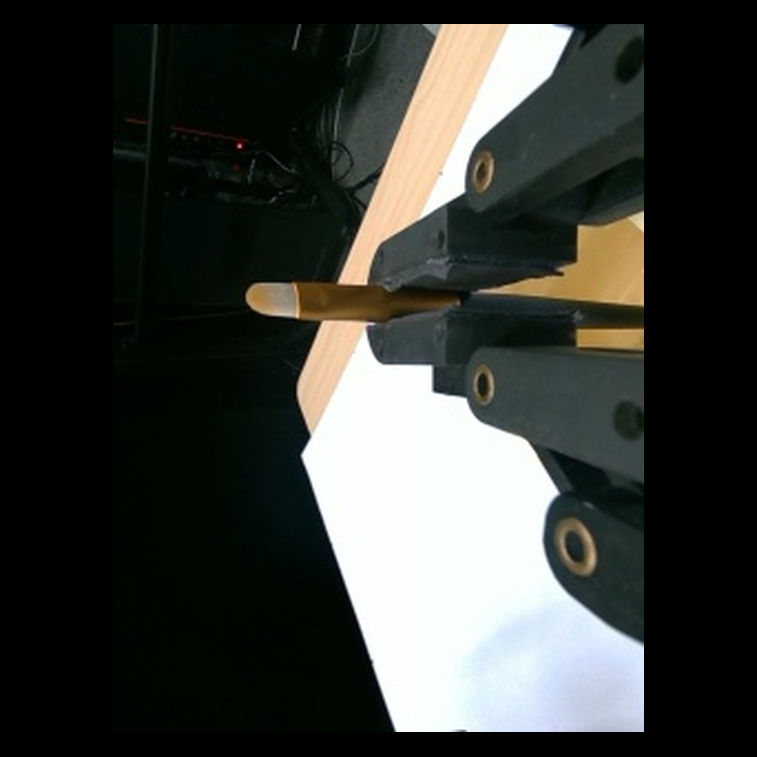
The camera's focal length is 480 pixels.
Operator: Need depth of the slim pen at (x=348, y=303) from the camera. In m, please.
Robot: I'd say 0.098 m.
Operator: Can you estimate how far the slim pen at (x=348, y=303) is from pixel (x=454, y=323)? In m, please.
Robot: approx 0.029 m
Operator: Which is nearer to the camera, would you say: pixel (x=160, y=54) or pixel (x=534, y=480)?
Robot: That's pixel (x=534, y=480).
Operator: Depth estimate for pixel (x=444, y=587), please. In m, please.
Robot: Estimated at 0.395 m.
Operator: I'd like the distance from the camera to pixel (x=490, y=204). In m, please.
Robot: Pixel (x=490, y=204) sits about 0.066 m away.
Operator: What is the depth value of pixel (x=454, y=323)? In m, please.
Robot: Around 0.076 m.
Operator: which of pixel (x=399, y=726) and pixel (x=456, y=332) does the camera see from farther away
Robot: Pixel (x=399, y=726) is the farther one.
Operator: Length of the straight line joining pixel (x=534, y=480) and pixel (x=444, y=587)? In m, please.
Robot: It comes to 0.144 m.
